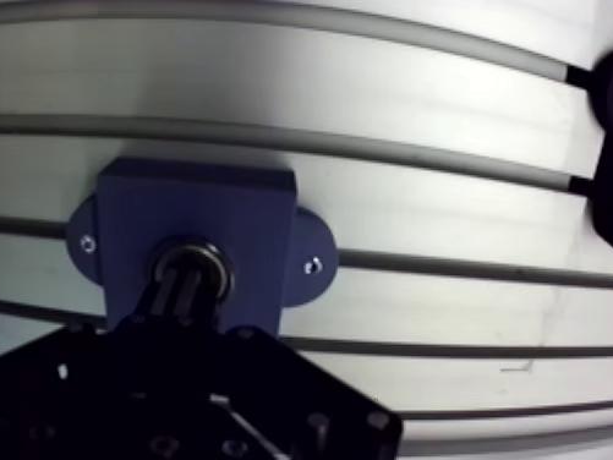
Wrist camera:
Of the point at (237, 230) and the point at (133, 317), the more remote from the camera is the point at (237, 230).
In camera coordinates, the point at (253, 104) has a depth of 17.7 centimetres.
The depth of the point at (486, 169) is 20.0 centimetres.
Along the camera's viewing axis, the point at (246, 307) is 18.7 centimetres out.
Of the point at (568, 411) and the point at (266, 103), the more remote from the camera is the point at (568, 411).
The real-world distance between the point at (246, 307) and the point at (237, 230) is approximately 3.4 centimetres.
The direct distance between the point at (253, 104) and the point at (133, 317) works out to 9.4 centimetres.
